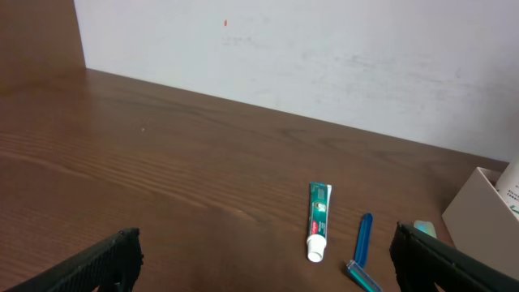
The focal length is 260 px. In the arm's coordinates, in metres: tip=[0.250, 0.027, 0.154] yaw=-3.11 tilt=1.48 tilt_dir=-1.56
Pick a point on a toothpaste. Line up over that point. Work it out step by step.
Toothpaste: pixel (319, 189)
Going straight down, the gripper lands: below the picture
Offset right in the picture ≈ 0.112 m
Offset up in the picture ≈ 0.223 m
Picture right, in the arm's axes = (cos(yaw), sin(yaw)) = (cos(-3.11), sin(-3.11)) = (-1.000, -0.032)
Picture up, in the arm's axes = (-sin(yaw), cos(yaw)) = (0.032, -1.000)
Move = offset right × picture right + offset up × picture up = 0.112 × (-1.000, -0.032) + 0.223 × (0.032, -1.000) = (-0.105, -0.227) m
Goal = tip + move = (0.250, 0.027) + (-0.105, -0.227) = (0.145, -0.200) m
Length of the move = √((-0.105)² + (-0.227)²) = 0.250 m
Lined up to begin with (within 0.02 m)? 0.250 ≥ 0.02, so no
